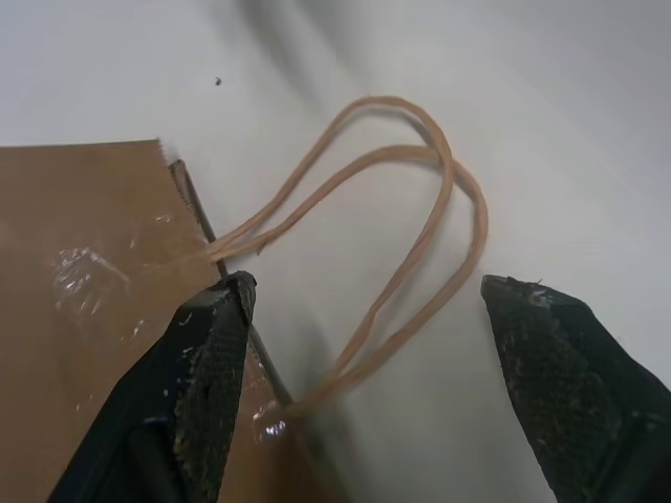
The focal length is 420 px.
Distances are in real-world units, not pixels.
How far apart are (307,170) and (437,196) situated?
51 millimetres

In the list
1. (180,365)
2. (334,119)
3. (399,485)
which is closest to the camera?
(180,365)

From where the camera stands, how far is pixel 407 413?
11.7cm

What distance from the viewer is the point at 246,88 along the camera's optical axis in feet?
0.595

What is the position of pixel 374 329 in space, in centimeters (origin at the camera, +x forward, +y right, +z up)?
(12.8, 1.3, -2.3)

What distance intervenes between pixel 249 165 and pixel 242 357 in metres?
0.098

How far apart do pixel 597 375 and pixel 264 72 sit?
0.168 meters

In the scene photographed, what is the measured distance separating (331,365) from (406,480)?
39mm

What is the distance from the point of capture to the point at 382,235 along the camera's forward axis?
135 mm

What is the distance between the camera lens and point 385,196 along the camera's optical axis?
13.8cm

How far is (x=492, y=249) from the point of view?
0.387 feet

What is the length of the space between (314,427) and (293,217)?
0.073 metres

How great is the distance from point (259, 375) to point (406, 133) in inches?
3.76

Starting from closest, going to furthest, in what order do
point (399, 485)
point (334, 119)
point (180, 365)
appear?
point (180, 365) < point (399, 485) < point (334, 119)

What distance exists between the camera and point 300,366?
13.6 cm

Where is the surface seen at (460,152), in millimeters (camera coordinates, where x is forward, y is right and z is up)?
(129, 40, 32)

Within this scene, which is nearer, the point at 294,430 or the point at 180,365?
the point at 180,365

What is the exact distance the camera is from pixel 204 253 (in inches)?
6.43

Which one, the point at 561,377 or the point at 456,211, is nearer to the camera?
the point at 561,377

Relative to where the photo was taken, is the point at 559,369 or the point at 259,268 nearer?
the point at 559,369

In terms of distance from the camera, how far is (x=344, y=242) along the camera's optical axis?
141 mm

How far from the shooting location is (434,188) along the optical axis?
13.1 cm

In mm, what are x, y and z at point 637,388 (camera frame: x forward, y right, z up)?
(59, 45, -20)
